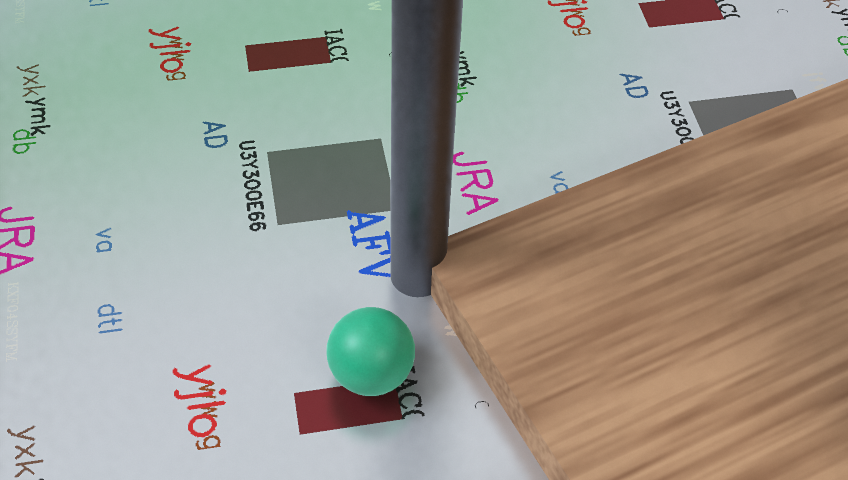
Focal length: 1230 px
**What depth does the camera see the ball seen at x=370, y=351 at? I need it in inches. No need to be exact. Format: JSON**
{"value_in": 16}

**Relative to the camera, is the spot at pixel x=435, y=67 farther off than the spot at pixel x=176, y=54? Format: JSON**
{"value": false}

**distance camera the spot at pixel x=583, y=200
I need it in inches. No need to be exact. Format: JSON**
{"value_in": 18}

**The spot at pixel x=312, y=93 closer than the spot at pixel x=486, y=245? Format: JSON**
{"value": false}

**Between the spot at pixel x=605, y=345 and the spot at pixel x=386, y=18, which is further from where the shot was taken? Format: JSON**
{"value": "spot at pixel x=386, y=18"}

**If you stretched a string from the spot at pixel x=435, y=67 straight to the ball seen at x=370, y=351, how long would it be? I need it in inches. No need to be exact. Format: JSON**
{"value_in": 4}

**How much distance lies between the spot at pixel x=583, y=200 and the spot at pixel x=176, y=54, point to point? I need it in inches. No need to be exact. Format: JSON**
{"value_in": 7}

